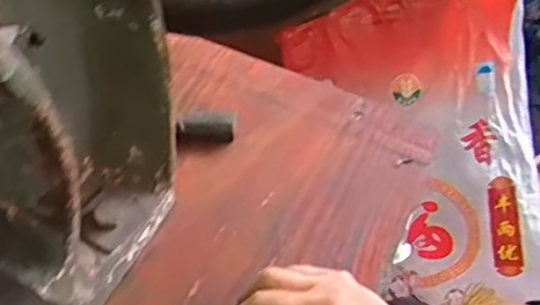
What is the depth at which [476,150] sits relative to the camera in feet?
2.89

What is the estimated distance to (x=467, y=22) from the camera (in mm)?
867

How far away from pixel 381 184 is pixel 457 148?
16.77 inches

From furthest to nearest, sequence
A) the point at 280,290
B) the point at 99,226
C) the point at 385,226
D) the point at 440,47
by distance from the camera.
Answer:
1. the point at 440,47
2. the point at 385,226
3. the point at 99,226
4. the point at 280,290

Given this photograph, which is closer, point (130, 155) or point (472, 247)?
point (130, 155)

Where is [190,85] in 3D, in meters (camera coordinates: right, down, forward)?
(-0.071, -0.060, 0.563)

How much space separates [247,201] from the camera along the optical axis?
18.93 inches

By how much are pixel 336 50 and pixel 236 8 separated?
54.3cm

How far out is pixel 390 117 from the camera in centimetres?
54.1

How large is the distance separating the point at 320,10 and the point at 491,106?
0.61m

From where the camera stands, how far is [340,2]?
0.36 m

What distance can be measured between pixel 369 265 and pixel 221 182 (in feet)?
0.42

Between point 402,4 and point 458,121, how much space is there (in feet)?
0.60

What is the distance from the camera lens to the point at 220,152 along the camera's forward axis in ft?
1.67

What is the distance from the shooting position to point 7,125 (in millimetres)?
303

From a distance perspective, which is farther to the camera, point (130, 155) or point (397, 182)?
point (397, 182)

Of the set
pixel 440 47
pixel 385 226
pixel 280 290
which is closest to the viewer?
pixel 280 290

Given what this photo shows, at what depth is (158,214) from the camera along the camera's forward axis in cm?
45.2

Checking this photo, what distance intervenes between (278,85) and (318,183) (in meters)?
0.11

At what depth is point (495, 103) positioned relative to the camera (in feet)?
2.94

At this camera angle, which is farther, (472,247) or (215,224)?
(472,247)

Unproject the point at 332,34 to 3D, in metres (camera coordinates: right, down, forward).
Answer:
(0.092, -0.171, 0.919)

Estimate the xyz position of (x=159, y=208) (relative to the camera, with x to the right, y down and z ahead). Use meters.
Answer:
(-0.078, 0.040, 0.451)
